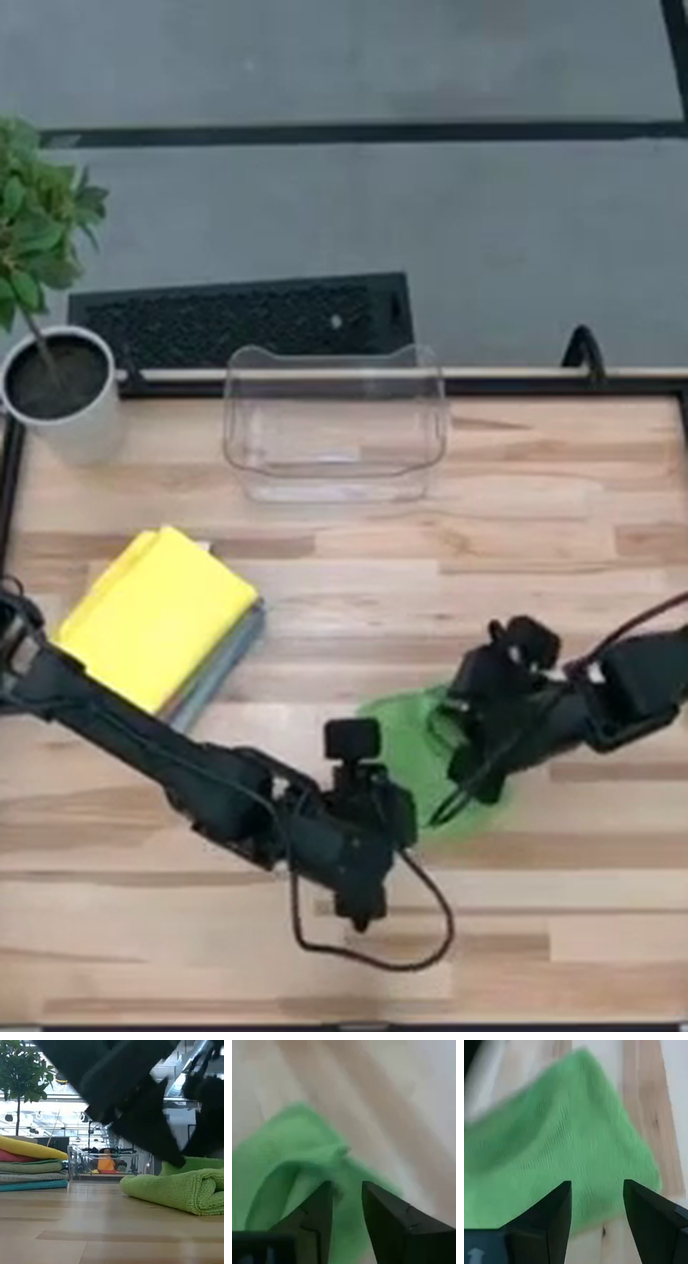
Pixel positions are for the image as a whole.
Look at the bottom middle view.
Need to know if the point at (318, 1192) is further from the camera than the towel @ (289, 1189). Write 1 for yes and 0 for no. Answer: 0
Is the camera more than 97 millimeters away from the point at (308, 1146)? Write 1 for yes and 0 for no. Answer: 1
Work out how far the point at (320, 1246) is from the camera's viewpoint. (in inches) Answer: Approx. 2.1 inches.
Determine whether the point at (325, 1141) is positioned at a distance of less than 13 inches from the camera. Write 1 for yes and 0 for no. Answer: 1
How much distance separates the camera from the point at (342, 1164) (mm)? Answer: Approx. 158 millimeters.
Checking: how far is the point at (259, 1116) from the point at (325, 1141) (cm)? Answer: Approx. 7.0 centimeters.
